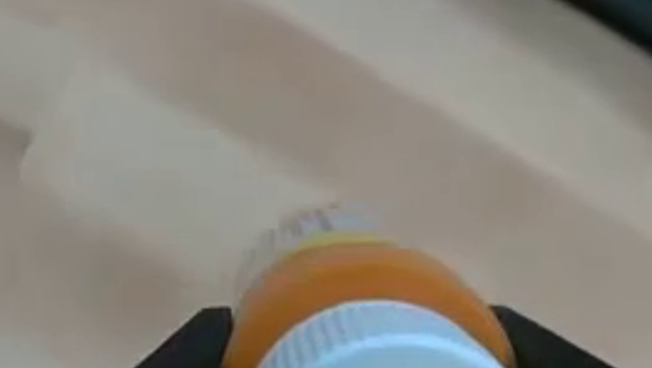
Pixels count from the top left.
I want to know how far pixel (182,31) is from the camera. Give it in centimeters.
26.0 cm
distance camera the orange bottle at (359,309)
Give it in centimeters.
8.2 cm
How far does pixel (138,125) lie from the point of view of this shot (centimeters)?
25.5 cm
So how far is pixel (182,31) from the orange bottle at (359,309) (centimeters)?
19.4 cm
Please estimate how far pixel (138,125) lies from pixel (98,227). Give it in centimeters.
3.4 cm
